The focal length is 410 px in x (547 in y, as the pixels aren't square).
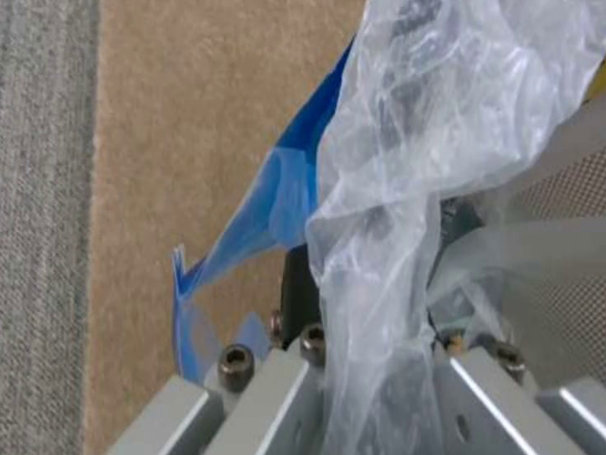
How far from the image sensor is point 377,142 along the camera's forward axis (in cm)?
10.5

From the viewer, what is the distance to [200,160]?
43.3 cm

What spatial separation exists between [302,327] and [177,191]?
1.089 ft

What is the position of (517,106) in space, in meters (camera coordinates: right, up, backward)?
(0.051, 0.022, -0.096)

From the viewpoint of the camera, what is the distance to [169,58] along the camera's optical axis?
468mm

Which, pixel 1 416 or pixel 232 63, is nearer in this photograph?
pixel 1 416

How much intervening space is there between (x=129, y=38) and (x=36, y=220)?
18.7 centimetres

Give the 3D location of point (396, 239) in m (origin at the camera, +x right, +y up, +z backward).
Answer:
(0.023, -0.002, -0.100)

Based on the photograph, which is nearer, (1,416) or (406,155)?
(406,155)

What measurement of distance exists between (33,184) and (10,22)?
16.3 cm

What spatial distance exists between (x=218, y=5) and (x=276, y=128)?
0.492ft

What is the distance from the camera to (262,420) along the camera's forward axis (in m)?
0.074

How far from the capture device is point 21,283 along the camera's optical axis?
369 millimetres

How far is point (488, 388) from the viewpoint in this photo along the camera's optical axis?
80mm

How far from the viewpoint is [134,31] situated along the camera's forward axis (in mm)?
472

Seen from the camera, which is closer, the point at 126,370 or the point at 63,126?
the point at 126,370

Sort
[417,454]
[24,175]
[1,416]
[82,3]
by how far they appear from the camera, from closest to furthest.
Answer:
[417,454], [1,416], [24,175], [82,3]

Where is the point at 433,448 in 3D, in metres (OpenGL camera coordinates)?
(0.031, -0.040, -0.096)

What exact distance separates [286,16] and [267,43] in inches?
1.69

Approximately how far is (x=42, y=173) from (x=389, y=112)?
0.414 metres

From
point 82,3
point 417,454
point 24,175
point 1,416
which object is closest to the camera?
point 417,454

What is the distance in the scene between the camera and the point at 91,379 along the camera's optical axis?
1.148 ft

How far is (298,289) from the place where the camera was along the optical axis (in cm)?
12.5
